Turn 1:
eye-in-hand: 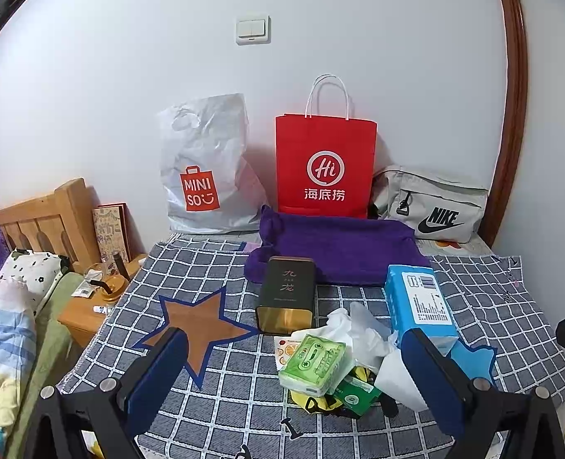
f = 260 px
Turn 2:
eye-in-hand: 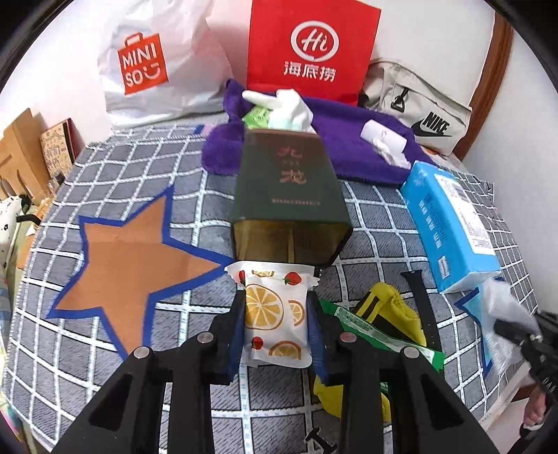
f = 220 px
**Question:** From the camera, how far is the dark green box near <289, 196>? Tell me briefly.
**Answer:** Approximately 13.6 cm.

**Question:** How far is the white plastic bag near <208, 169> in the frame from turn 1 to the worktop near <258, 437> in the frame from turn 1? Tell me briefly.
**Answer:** About 47.4 cm apart.

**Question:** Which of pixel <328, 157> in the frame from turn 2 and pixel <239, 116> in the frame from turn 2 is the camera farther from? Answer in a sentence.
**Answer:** Pixel <239, 116> in the frame from turn 2 is farther.

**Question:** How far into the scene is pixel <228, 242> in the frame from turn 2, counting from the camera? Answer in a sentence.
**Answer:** It's 18.1 cm away.

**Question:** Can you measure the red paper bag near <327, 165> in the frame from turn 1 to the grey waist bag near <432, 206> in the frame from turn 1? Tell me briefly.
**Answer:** Around 28.6 cm, point to point.

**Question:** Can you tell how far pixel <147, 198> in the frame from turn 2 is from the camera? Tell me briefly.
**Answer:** Roughly 20.0 cm from the viewpoint.

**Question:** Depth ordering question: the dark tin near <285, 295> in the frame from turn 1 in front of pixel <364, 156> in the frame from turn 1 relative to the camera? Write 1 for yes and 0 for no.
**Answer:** 1

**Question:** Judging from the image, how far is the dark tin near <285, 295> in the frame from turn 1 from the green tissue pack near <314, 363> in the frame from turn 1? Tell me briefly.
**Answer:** Around 11.7 cm, point to point.

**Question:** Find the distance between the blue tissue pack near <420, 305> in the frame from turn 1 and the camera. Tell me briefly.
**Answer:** 32.2 cm, roughly.

